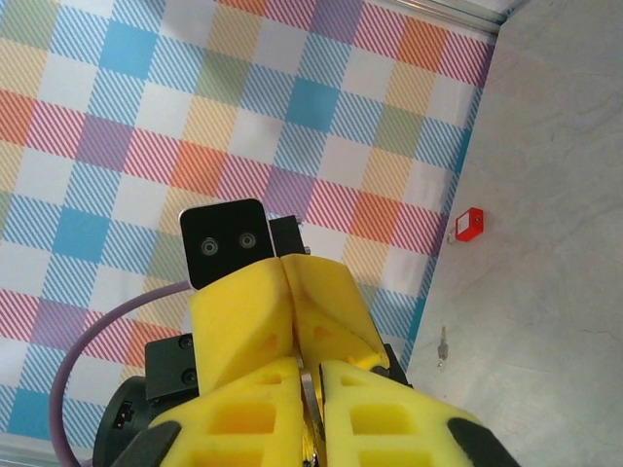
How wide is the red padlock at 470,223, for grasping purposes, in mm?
44 mm.

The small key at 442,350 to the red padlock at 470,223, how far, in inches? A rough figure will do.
8 in.

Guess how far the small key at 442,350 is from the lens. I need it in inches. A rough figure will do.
24 in.

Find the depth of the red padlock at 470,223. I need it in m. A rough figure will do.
0.58 m.

